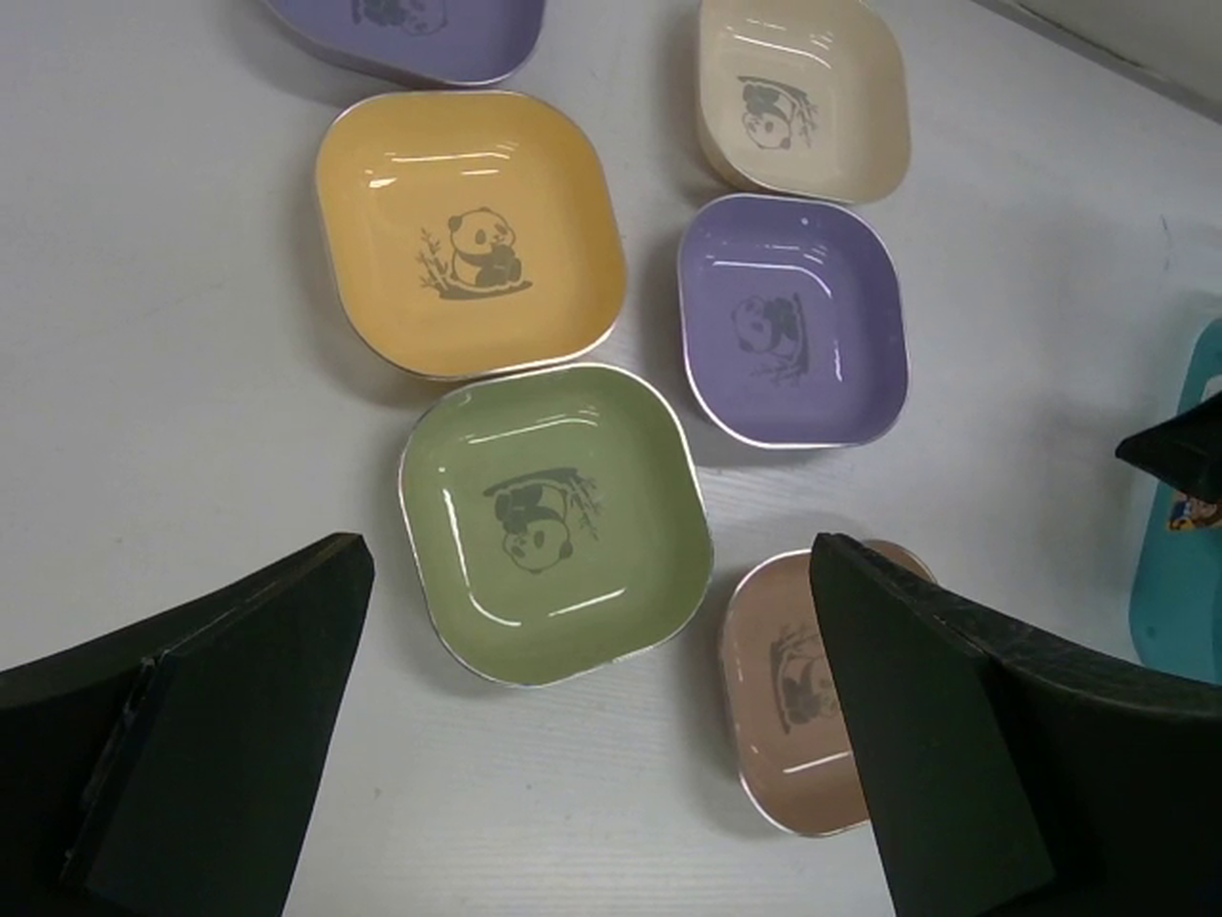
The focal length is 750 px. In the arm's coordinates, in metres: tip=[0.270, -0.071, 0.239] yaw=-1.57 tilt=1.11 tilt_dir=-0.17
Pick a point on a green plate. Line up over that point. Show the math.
Green plate: at (554, 459)
Going straight down, the gripper lands at: (455, 589)
Offset right in the picture: about 0.048 m
Offset up in the picture: about 0.066 m
Picture right, in the arm's axes = (cos(yaw), sin(yaw)) = (cos(-1.57), sin(-1.57)) = (0.001, -1.000)
Picture up, in the arm's axes = (-sin(yaw), cos(yaw)) = (1.000, 0.001)
Move = offset right * picture right + offset up * picture up = 0.048 * (0.001, -1.000) + 0.066 * (1.000, 0.001) = (0.066, -0.048) m
New position = tip + move = (0.270, -0.071) + (0.066, -0.048) = (0.336, -0.119) m
Distance to move = sqrt(0.066^2 + (-0.048)^2) = 0.082 m
Lined up before the move (within 0.02 m)? 0.082 >= 0.02, so no
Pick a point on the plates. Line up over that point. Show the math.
Plates: at (554, 526)
Going straight down, the gripper lands at: (455, 589)
Offset right in the picture: about 0.049 m
Offset up in the picture: about 0.032 m
Picture right, in the arm's axes = (cos(yaw), sin(yaw)) = (cos(-1.57), sin(-1.57)) = (0.001, -1.000)
Picture up, in the arm's axes = (-sin(yaw), cos(yaw)) = (1.000, 0.001)
Move = offset right * picture right + offset up * picture up = 0.049 * (0.001, -1.000) + 0.032 * (1.000, 0.001) = (0.032, -0.049) m
New position = tip + move = (0.270, -0.071) + (0.032, -0.049) = (0.302, -0.120) m
Distance to move = sqrt(0.032^2 + (-0.049)^2) = 0.059 m
Lined up before the move (within 0.02 m)? 0.059 >= 0.02, so no
